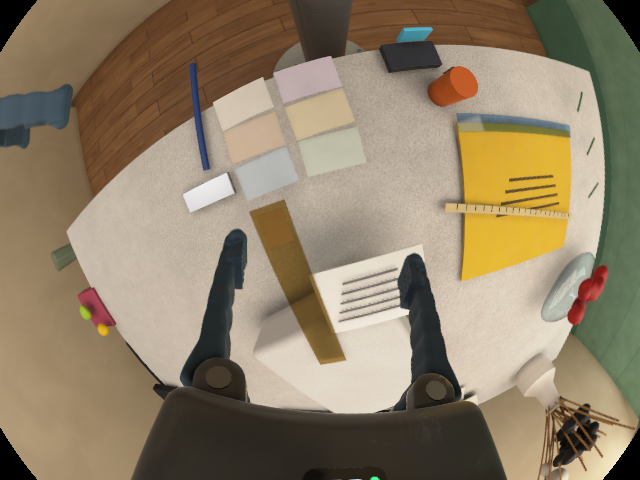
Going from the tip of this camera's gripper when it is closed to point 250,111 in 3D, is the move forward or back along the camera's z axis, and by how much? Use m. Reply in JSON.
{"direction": "forward", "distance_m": 0.205}

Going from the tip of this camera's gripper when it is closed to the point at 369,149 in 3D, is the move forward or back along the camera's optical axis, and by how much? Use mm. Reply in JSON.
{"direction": "forward", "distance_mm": 228}

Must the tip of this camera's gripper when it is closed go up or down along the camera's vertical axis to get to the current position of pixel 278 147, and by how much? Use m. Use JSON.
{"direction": "up", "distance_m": 0.196}

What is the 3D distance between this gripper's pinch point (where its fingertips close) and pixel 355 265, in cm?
16.1

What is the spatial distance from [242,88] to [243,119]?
0.070m

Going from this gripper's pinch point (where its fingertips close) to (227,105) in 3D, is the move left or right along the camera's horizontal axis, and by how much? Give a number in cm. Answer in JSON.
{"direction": "left", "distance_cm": 19.6}

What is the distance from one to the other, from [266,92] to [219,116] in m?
0.111

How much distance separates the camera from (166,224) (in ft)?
1.569

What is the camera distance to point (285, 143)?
0.405 metres

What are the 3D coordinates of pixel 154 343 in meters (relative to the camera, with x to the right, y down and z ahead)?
(-0.673, 0.421, 0.665)

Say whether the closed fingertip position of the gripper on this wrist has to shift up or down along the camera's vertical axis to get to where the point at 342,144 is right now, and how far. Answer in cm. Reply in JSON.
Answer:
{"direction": "up", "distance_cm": 19.8}

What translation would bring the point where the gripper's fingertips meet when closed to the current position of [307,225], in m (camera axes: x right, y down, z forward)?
(-0.031, -0.045, 0.289)

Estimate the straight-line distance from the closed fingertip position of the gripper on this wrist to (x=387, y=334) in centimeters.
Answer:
29.6

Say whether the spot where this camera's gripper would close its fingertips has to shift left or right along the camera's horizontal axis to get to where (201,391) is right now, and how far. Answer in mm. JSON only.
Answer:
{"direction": "left", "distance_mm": 38}

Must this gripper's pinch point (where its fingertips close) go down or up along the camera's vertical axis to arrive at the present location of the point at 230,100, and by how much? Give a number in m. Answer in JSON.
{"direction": "up", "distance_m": 0.302}

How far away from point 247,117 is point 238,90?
2.63 inches

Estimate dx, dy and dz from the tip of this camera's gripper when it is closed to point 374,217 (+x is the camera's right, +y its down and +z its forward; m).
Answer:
(0.108, -0.061, 0.276)

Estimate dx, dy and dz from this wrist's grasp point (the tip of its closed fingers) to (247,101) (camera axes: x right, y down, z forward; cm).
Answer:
(-15.1, -29.3, 19.8)

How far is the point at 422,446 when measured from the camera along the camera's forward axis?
35mm

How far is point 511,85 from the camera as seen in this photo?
1.013 feet
